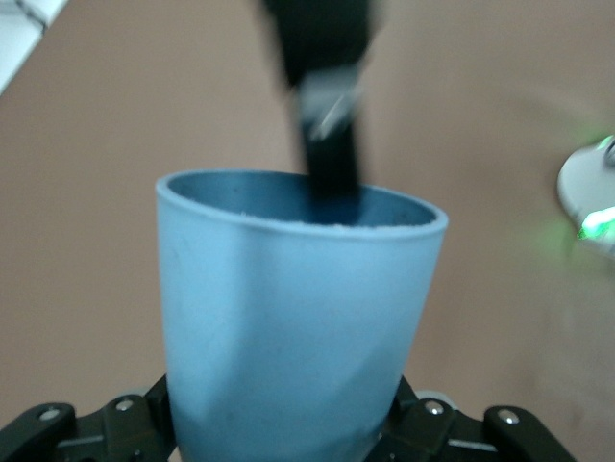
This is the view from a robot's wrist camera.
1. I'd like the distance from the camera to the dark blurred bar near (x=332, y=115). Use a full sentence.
The camera depth at the dark blurred bar near (x=332, y=115) is 0.129 metres.
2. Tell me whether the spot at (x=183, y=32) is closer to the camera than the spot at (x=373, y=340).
no
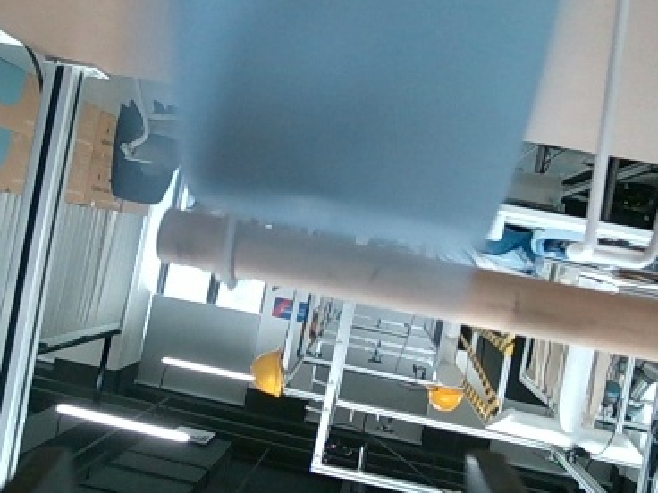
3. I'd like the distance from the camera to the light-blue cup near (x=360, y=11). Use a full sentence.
The camera depth at the light-blue cup near (x=360, y=11) is 0.126 metres.
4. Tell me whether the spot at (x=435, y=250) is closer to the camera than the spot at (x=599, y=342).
yes
